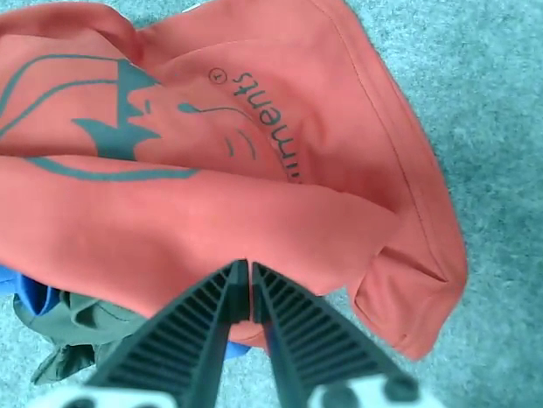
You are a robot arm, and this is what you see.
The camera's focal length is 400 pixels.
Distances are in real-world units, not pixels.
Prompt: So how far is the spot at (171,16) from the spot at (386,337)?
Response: 24.2 cm

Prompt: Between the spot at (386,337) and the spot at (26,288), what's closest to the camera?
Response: The spot at (26,288)

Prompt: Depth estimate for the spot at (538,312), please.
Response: 23.8 cm

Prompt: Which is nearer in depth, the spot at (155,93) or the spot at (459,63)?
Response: The spot at (155,93)

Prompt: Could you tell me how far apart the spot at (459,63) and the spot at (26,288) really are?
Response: 25.8 cm

